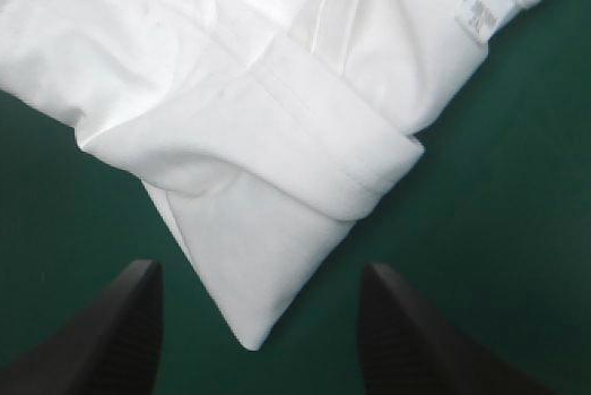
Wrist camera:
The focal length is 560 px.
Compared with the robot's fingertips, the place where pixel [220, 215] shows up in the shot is higher.
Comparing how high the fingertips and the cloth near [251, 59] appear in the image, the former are lower.
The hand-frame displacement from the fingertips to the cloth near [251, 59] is 3 millimetres left, 29 millimetres up and 125 millimetres forward.
